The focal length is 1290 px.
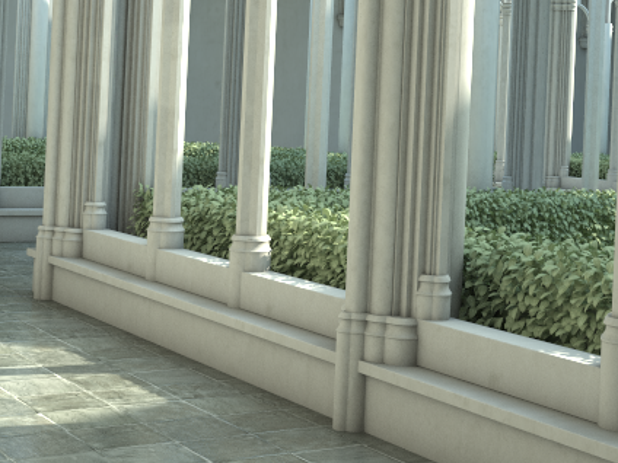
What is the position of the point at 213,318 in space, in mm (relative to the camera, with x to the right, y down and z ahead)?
(-571, 515, 7897)

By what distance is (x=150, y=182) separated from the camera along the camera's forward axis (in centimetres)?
1057

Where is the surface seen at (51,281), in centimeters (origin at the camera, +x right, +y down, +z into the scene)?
(-205, 39, 1049)

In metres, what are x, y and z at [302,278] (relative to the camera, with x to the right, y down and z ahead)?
(-0.04, 0.30, 8.27)

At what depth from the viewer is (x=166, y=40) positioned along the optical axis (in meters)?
9.03

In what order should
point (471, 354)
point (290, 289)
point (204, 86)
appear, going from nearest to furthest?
1. point (471, 354)
2. point (290, 289)
3. point (204, 86)

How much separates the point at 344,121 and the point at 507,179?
463cm

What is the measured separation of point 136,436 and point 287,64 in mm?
25221

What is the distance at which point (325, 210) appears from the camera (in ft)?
27.0

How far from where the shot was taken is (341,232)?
7.70 meters

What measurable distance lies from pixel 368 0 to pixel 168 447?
235 centimetres

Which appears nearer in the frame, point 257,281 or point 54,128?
point 257,281

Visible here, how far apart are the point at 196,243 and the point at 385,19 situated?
3.80m

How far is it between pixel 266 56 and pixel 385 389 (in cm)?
249

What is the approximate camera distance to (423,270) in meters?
6.41

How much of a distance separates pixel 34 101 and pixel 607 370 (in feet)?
63.8

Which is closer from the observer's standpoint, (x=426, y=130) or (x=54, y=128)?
(x=426, y=130)

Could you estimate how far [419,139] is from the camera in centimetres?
637

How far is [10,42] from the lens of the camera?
90.6 ft

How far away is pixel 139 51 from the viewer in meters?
10.5

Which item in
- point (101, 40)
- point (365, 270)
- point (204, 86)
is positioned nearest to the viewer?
point (365, 270)

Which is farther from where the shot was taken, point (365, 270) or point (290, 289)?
point (290, 289)

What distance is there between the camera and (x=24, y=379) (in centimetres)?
749
